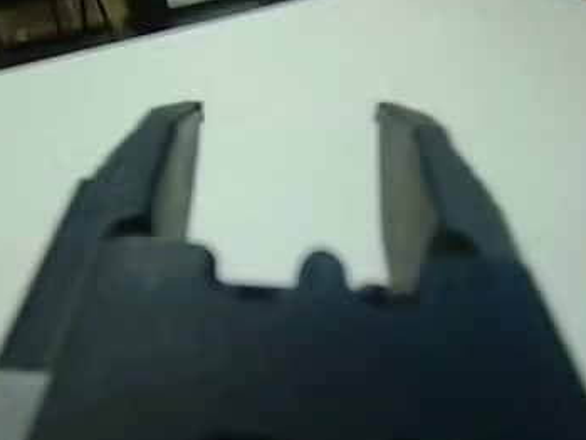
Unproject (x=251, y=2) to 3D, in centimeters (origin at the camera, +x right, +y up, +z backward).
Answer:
(-26.8, 138.5, -301.6)

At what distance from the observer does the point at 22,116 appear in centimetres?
44.3

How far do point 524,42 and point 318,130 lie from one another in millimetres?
314

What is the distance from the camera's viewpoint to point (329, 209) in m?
0.353

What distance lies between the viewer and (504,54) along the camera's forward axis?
543 mm

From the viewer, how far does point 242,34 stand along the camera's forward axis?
22.82 inches

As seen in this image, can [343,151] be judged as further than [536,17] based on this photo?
No

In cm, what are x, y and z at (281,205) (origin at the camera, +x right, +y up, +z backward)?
(-0.8, 1.0, -35.4)

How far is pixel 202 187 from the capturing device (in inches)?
14.53

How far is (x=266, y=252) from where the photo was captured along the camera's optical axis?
32.2 cm

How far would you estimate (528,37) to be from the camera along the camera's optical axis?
578 millimetres

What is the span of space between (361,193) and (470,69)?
24.6 centimetres

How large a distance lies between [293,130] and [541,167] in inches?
7.96

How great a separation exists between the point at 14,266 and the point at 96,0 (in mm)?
2633

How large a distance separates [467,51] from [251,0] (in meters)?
2.804

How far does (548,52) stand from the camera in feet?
1.782

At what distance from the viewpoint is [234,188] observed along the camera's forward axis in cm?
36.7

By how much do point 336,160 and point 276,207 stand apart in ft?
0.240

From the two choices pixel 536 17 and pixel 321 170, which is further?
pixel 536 17

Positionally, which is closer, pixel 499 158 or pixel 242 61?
pixel 499 158

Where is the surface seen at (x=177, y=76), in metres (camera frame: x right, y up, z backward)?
(-0.121, 0.149, -0.499)
